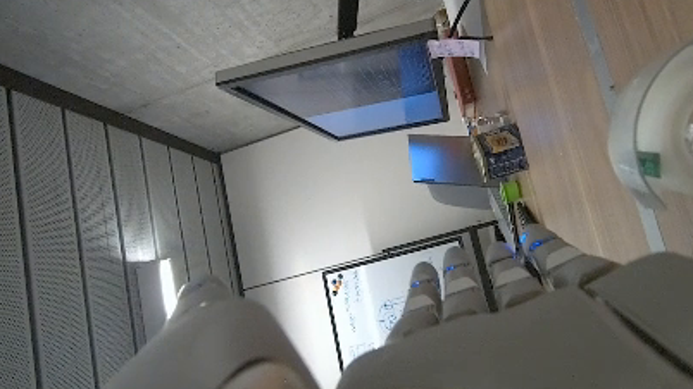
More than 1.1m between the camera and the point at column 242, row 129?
Yes.
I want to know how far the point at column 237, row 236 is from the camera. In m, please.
2.62
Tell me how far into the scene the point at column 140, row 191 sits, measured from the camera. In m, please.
2.00
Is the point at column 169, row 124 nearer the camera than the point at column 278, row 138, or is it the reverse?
point at column 169, row 124
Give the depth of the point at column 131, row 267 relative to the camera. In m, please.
1.82
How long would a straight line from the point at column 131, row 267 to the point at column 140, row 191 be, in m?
0.37
